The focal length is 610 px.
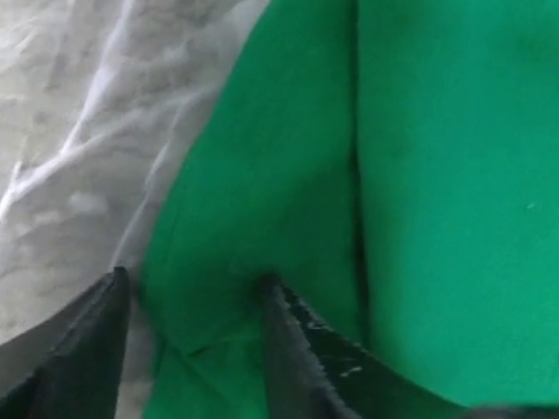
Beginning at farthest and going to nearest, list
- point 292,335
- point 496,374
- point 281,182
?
point 496,374, point 281,182, point 292,335

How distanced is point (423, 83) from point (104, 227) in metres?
0.083

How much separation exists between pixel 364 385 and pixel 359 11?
8.9cm

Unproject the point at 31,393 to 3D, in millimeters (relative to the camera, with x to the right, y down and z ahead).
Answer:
(-32, 24, 75)

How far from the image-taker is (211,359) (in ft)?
0.526

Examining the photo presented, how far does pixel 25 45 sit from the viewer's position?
0.124 metres

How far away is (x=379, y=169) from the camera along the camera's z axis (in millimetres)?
154

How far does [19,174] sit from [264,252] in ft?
0.202

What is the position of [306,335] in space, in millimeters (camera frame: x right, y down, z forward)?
(4, 21, 103)

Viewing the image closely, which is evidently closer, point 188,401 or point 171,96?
point 171,96

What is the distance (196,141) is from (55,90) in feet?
0.112

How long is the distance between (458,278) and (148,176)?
0.087 m

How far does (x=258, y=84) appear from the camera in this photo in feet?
0.462

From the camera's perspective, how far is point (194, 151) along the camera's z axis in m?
0.143

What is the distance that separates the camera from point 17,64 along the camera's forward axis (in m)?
0.124

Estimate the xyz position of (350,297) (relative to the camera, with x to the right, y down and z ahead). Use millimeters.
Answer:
(19, 24, 168)

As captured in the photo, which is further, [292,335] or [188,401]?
[188,401]

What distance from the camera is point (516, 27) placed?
0.501 feet

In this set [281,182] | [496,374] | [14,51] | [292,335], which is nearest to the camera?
[292,335]

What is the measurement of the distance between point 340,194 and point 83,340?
81 mm

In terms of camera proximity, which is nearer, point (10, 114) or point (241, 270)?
point (10, 114)

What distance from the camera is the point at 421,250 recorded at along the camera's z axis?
16.2 centimetres

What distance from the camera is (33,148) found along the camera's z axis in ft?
0.430
